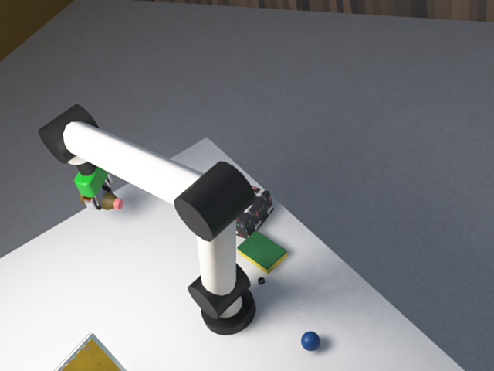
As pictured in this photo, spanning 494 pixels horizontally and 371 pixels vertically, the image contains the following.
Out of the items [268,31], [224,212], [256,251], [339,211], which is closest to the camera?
[224,212]

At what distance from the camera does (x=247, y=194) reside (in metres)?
1.055

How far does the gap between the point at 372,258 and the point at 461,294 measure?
1.197 feet

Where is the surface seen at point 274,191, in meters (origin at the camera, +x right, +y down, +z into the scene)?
(0.126, 0.027, 2.806)

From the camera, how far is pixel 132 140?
333.0 centimetres

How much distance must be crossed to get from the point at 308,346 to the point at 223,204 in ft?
1.502

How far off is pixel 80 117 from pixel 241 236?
518 millimetres

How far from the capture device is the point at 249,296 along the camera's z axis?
143.6 cm

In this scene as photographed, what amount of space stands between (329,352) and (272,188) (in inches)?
60.34

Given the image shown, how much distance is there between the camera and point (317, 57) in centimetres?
350.4

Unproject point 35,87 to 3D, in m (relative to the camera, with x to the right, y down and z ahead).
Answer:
(-1.378, -0.638, 3.974)

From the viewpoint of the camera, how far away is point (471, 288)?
2222 millimetres

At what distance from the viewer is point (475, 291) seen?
7.248 feet

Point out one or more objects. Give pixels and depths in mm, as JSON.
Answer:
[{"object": "ball", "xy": [310, 341], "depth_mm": 1311}]

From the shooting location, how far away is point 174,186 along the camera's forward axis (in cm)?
109.5

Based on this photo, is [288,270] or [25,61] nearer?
[288,270]

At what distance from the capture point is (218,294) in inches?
52.30

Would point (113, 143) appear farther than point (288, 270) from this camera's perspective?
No
